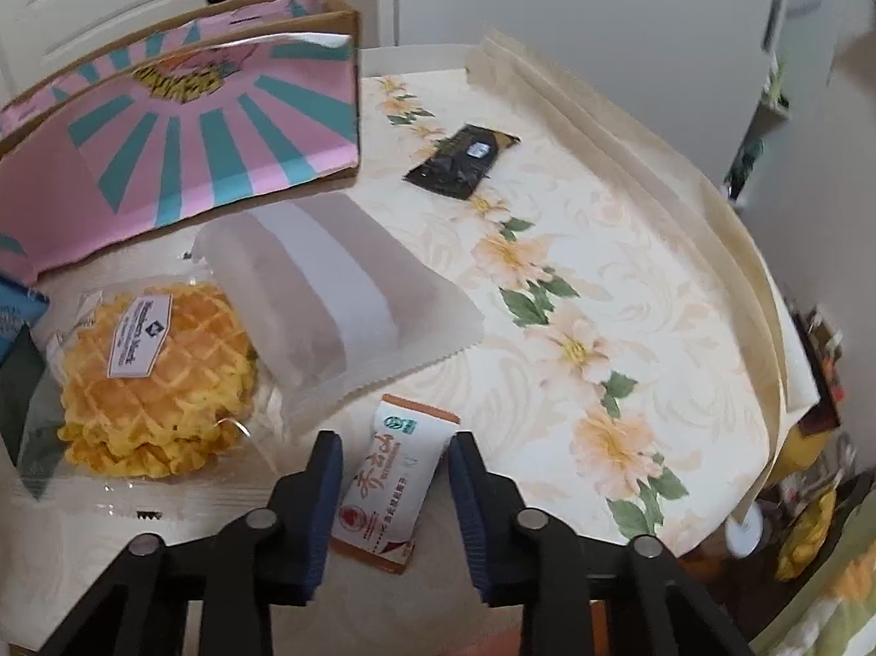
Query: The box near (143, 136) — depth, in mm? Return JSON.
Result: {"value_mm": 149}
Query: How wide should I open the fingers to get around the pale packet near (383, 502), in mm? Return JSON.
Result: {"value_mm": 23}
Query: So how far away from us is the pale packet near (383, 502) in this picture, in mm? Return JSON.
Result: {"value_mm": 115}
